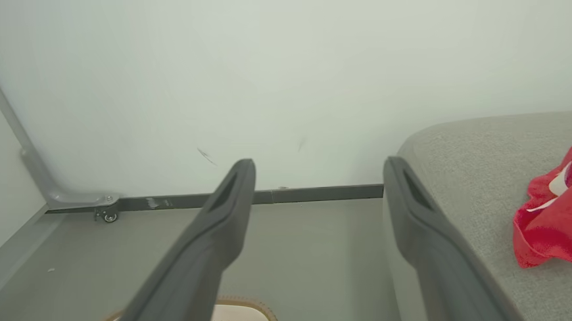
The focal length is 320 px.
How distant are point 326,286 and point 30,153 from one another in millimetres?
875

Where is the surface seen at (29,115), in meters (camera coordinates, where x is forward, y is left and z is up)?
(0.894, 0.680, 0.120)

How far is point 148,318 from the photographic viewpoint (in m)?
0.06

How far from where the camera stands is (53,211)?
3.224 feet

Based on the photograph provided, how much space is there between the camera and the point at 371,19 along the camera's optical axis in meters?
0.68

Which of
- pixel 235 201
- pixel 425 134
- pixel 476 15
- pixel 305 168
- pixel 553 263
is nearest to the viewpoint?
pixel 235 201

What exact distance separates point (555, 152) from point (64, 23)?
37.67 inches

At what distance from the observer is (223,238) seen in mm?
86

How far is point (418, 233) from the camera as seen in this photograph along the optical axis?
80 millimetres

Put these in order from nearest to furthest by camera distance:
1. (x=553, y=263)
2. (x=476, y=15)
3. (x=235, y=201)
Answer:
1. (x=235, y=201)
2. (x=553, y=263)
3. (x=476, y=15)

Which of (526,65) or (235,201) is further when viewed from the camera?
(526,65)

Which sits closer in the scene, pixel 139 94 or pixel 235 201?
pixel 235 201

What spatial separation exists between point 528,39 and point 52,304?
1.19m

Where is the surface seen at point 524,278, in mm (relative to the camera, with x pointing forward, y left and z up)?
(263, -206, -101)

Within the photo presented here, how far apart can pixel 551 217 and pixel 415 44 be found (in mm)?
529

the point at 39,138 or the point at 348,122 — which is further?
the point at 39,138

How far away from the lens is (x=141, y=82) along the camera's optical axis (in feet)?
2.66

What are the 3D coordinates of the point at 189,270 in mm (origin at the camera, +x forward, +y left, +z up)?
(74, 22, -25)

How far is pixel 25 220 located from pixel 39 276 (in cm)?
17.0

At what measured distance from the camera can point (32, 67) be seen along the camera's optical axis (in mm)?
827

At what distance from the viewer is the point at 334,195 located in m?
0.92

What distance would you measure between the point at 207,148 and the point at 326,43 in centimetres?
40.6

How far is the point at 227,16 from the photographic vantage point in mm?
712
